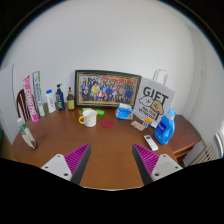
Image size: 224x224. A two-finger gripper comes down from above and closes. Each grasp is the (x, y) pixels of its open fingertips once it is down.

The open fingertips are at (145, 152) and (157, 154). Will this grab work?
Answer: No

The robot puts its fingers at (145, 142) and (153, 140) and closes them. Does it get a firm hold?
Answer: Yes

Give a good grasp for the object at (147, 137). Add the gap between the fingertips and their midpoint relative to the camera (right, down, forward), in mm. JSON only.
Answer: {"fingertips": [[146, 146], [156, 143]], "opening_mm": 87, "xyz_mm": [247, 213, 489]}

